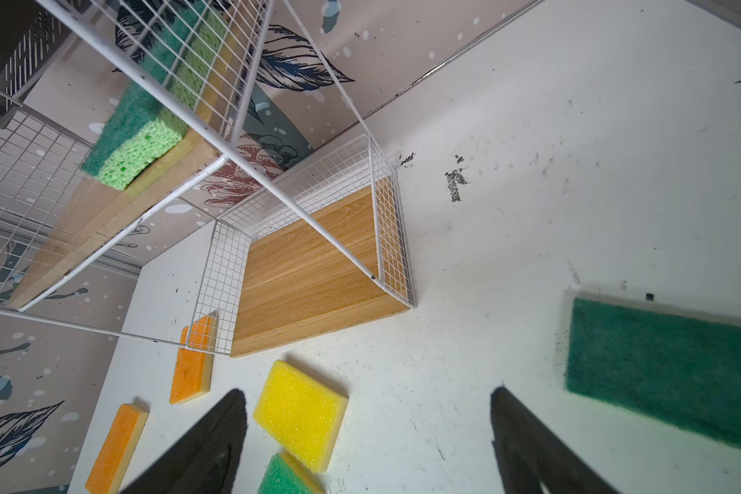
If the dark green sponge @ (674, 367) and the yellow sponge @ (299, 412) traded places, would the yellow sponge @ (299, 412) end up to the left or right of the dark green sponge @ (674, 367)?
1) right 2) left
1) right
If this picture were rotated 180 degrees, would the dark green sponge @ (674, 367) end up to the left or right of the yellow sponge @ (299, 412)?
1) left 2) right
1) left
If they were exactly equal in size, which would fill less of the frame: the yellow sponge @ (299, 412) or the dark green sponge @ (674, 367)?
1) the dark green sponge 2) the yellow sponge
2) the yellow sponge
